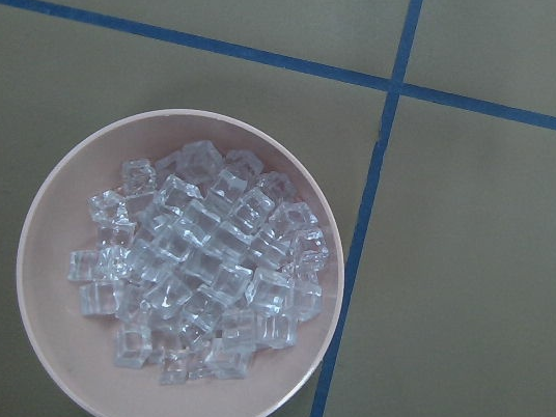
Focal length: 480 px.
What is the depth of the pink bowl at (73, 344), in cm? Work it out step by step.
True size ≈ 20.1 cm
Edges: (17, 274), (343, 274)
Size in the image = 343 − 17 = 326 px
Depth = focal length × true size ÷ size in the image = 480 × 20.1 ÷ 326 = 29.6 cm
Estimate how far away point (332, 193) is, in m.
0.39
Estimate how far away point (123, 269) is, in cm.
33.6
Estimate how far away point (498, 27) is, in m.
0.38
